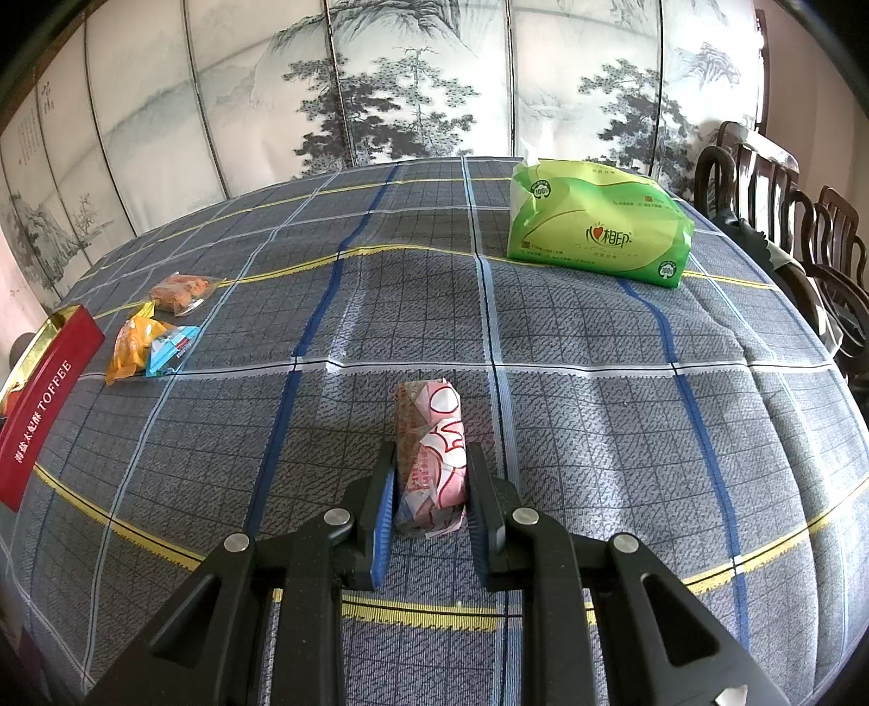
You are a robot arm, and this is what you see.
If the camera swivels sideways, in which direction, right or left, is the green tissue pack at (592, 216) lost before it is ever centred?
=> left
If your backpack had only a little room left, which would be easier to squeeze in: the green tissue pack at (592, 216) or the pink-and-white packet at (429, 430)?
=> the pink-and-white packet
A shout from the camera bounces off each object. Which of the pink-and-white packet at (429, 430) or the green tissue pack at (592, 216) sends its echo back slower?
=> the green tissue pack
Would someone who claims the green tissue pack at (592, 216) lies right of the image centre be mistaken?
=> no
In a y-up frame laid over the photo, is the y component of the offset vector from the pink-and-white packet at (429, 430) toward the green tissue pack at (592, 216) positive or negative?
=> positive
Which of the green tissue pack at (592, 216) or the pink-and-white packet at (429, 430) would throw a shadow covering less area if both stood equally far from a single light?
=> the pink-and-white packet
